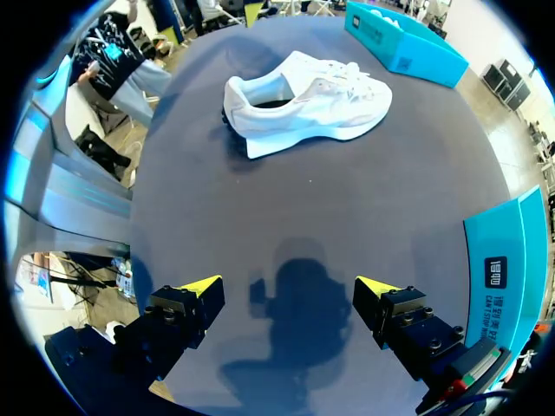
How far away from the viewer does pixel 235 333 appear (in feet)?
0.711

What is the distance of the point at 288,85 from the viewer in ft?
0.743

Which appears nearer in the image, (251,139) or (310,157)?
(251,139)

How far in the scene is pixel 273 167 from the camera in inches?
10.64

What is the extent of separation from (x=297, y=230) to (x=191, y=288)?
0.177 metres

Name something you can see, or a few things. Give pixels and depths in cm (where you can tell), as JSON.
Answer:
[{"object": "shoebox wall", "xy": [512, 269]}, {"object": "sneaker", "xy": [303, 104], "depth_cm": 19.4}]

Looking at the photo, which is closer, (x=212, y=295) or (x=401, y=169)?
(x=212, y=295)

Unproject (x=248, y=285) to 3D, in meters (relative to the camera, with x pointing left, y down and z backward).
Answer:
(0.057, 0.100, -0.233)

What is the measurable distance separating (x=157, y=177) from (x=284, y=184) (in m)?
0.254

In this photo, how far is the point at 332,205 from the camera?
251 millimetres

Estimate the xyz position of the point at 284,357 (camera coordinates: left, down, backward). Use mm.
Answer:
(7, 210, -204)

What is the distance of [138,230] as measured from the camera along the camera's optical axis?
0.263 meters

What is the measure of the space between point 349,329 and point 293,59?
1.281 ft

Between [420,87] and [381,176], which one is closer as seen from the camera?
[381,176]

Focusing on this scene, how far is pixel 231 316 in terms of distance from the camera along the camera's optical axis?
223mm

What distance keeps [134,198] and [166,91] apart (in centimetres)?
34.7

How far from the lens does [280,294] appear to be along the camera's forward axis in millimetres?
228

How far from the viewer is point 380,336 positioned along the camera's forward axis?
6.4cm
